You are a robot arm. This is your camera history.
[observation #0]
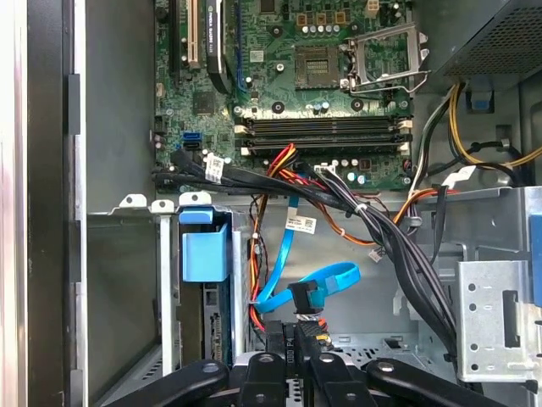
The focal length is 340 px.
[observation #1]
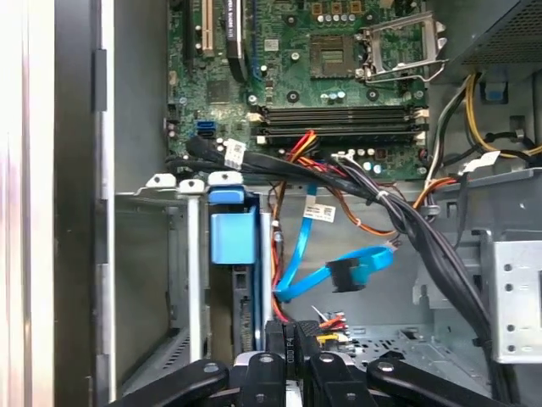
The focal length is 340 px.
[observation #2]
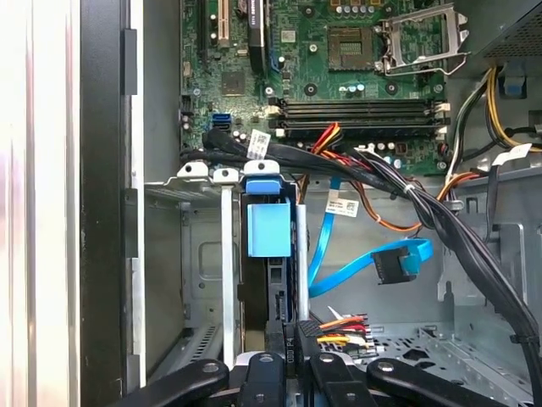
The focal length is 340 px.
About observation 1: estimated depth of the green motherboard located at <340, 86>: 0.320 m
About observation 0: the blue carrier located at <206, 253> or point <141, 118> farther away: Point <141, 118>
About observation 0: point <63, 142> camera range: 0.170 m
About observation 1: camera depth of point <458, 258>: 0.221 m
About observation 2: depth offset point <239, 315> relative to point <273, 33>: -0.144 m
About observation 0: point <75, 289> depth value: 0.172 m
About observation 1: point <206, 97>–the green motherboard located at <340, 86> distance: 0.128 m
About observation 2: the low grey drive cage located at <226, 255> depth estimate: 0.169 m
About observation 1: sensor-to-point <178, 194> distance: 0.195 m
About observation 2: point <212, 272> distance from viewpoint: 0.319 m
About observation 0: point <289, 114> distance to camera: 0.323 m
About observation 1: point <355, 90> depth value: 0.319 m
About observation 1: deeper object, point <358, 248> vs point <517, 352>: Point <358, 248>
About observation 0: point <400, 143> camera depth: 0.289 m
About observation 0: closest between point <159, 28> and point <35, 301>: Point <35, 301>
